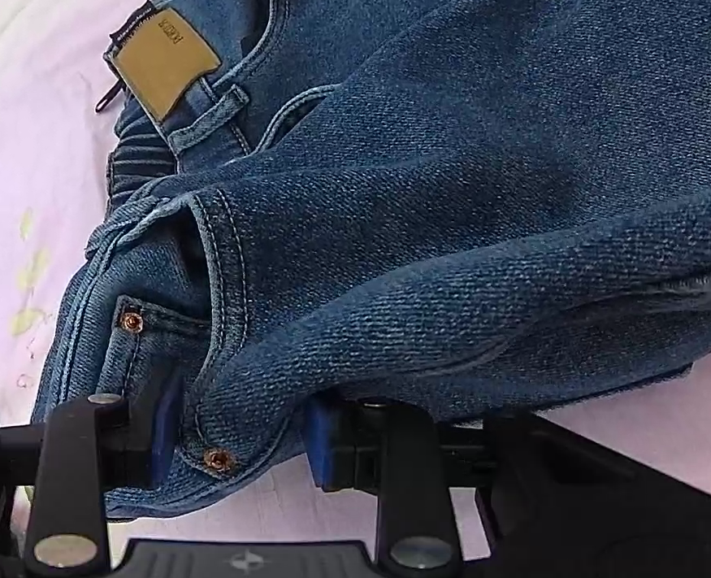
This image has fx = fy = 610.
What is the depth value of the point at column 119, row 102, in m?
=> About 0.337 m.
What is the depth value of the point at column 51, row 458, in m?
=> About 0.079 m.
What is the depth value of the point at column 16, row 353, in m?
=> About 0.315 m.
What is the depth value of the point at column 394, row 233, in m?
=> About 0.153 m.
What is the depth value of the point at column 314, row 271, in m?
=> About 0.144 m.
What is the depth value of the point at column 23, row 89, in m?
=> About 0.403 m.
